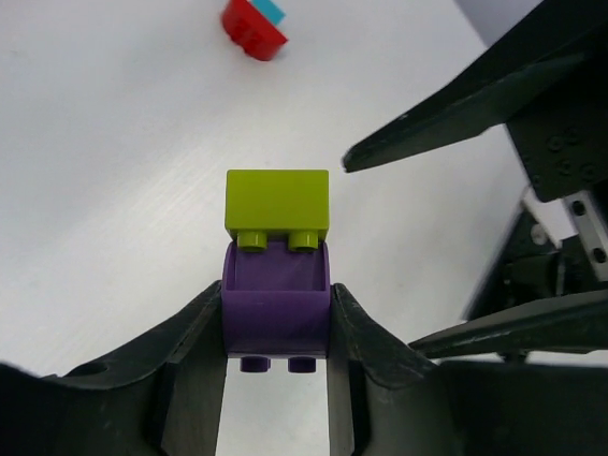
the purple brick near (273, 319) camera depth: 119 millimeters
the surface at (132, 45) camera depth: 349 millimeters
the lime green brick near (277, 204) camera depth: 126 millimeters
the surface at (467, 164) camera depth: 540 millimeters
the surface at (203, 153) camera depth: 366 millimeters
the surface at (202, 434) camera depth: 99 millimeters
